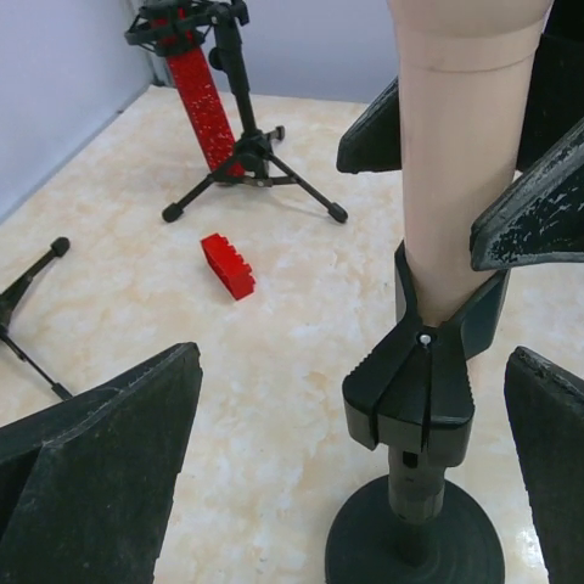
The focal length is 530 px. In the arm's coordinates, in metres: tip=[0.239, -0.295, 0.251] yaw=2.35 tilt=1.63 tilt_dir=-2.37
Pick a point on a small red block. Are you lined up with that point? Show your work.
Small red block: pixel (225, 260)
Where the gripper would land if it went straight down: (351, 386)
Gap right in the picture ≈ -0.135 m
Gap up in the picture ≈ 0.264 m
Picture right, in the arm's axes = (cos(yaw), sin(yaw)) = (cos(2.35), sin(2.35)) = (-0.703, 0.711)
Picture up, in the arm's axes = (-sin(yaw), cos(yaw)) = (-0.711, -0.703)
Move = gap right × picture right + gap up × picture up = -0.135 × (-0.703, 0.711) + 0.264 × (-0.711, -0.703) = (-0.093, -0.282) m
Target = tip + move = (0.239, -0.295) + (-0.093, -0.282) = (0.146, -0.577) m
Distance to move = √((-0.093)² + (-0.282)²) = 0.297 m
Lined up (within 0.02 m)? 0.297 ≥ 0.02, so no
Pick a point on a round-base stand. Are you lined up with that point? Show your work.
Round-base stand: pixel (386, 550)
Where the gripper would land if it went straight down: (351, 386)
Gap right in the picture ≈ -0.002 m
Gap up in the picture ≈ 0.019 m, ignoring height (the point only appears below the landing spot because of the viewpoint)
Picture right, in the arm's axes = (cos(yaw), sin(yaw)) = (cos(2.35), sin(2.35)) = (-0.703, 0.711)
Picture up, in the arm's axes = (-sin(yaw), cos(yaw)) = (-0.711, -0.703)
Move = gap right × picture right + gap up × picture up = -0.002 × (-0.703, 0.711) + 0.019 × (-0.711, -0.703) = (-0.012, -0.015) m
Target = tip + move = (0.239, -0.295) + (-0.012, -0.015) = (0.227, -0.310) m
Distance to move = √((-0.012)² + (-0.015)²) = 0.019 m
Lined up (within 0.02 m)? 0.019 < 0.02, so yes
